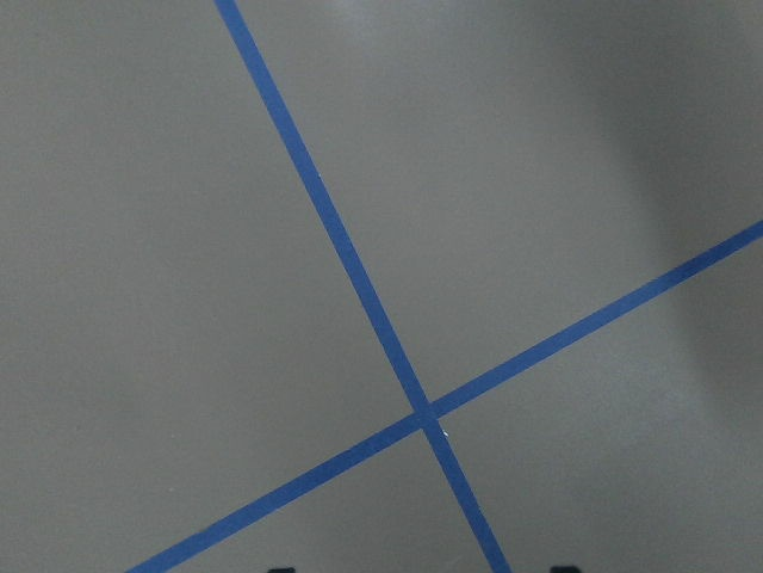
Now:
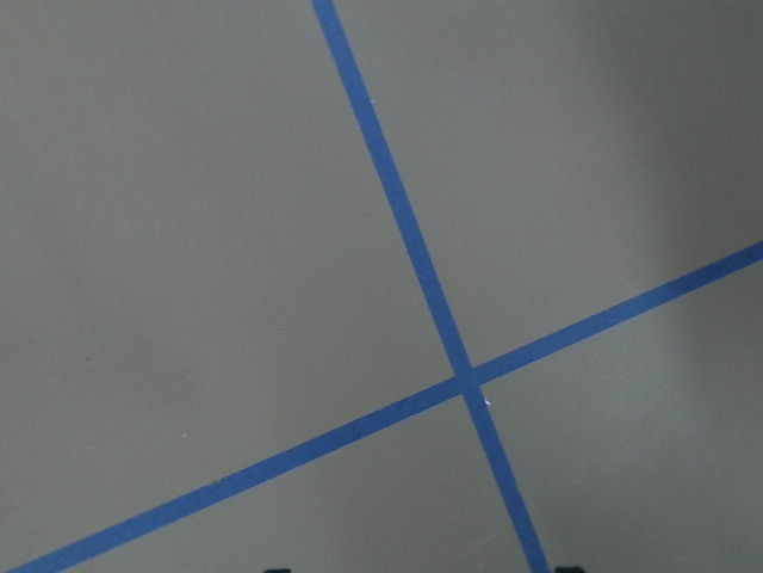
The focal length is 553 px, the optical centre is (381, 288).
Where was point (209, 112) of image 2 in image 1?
[174, 197]
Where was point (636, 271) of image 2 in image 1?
[568, 303]
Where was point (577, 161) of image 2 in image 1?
[506, 211]
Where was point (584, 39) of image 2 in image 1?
[503, 104]
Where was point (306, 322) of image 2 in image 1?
[275, 376]
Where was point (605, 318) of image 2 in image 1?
[544, 347]
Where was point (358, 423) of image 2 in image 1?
[329, 463]
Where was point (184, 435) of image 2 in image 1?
[170, 489]
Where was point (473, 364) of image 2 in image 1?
[430, 400]
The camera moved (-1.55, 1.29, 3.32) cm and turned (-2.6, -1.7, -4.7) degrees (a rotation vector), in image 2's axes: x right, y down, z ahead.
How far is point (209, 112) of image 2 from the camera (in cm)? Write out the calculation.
Same point in image 1: (174, 197)
Lens distortion: small
With the camera's turn undone = (174, 197) rotated by (2.6, 1.7, 4.7) degrees = (200, 156)
Parallax in y = 156 − 112 = 44 px
Pixels from centre = 156 − 288 = -132 px
Depth = (focal length × move down − pixels from centre × move ahead) ÷ parallax = (553 × 1.29 − (-132) × 3.32) ÷ 44 = (713.37 − (-438.24)) ÷ 44 = 1151.61 ÷ 44 = 26.2 cm
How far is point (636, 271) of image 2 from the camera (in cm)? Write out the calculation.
Same point in image 1: (568, 303)
Lens distortion: small
With the camera's turn undone = (568, 303) rotated by (2.6, 1.7, 4.7) degrees = (585, 294)
Parallax in x = 585 − 636 = -51 px
Pixels from centre = 585 − 381 = 204 px
Depth = (focal length × move right − pixels from centre × move ahead) ÷ parallax = (553 × (-1.55) − 204 × 3.32) ÷ (-51) = (-857.15 − 677.28) ÷ (-51) = -1534.43 ÷ (-51) = 30.1 cm
